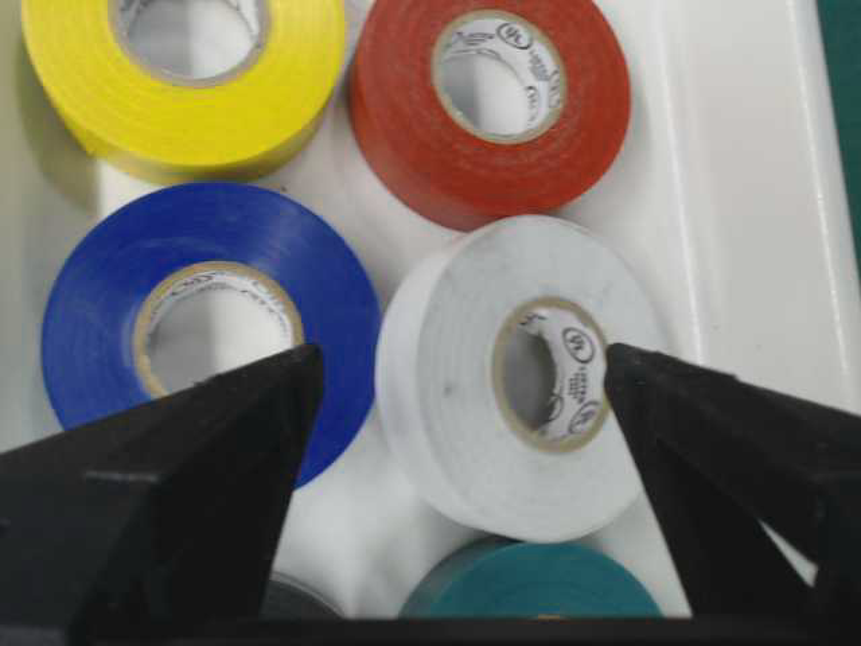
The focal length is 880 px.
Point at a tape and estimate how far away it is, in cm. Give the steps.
Position in the image: (462, 175)
Edges: (351, 115), (628, 115)
Apparent size = 628 - 351 = 277 px
Physical size ≈ 7.2 cm
Distance from the camera = focal length · physical size / apparent size = 880 · 7.2 / 277 = 22.9 cm
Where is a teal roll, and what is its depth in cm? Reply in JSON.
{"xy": [494, 578], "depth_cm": 20.6}
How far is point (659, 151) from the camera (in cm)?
25.4
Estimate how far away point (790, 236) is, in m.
0.250
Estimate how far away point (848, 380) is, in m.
0.243
